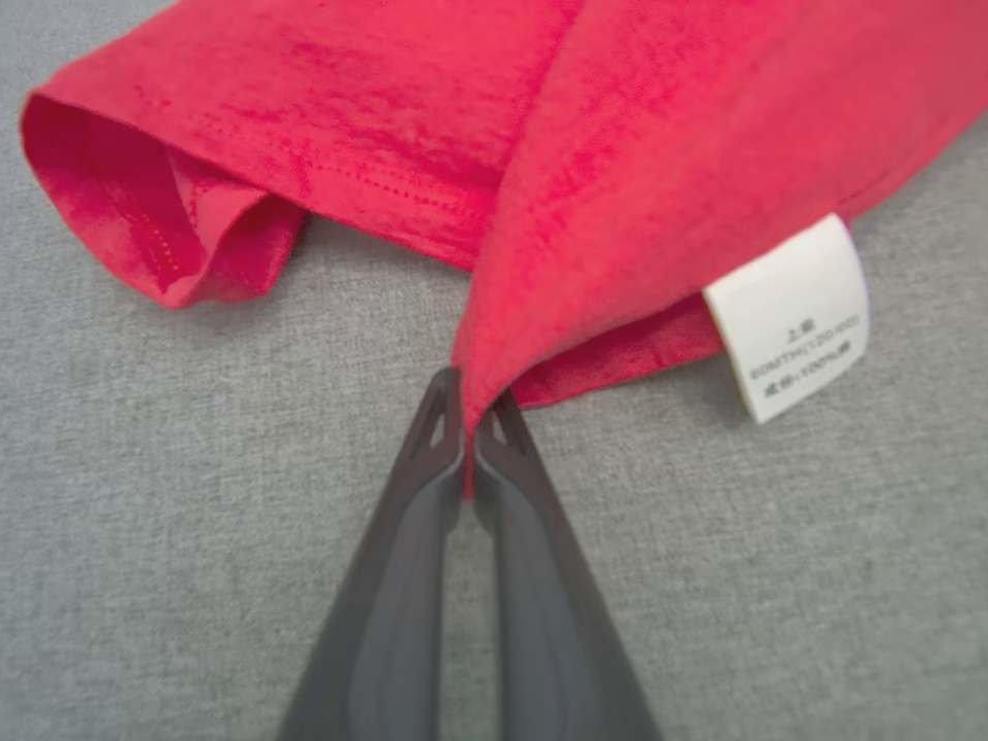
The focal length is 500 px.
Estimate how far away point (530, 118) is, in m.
0.104
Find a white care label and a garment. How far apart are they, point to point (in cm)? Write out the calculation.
White care label: pixel (789, 319), depth ≈ 9.0 cm
Garment: pixel (568, 155), depth ≈ 9.5 cm
Gap in the image plane ≈ 5.0 cm
Depth gap = 9.5 - 9.0 = 0.5 cm
Total distance = √(gap in the image plane² + depth gap²) = √(5.0² + 0.5²) = 5.0 cm
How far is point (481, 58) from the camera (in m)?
0.111
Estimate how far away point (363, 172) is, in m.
0.114
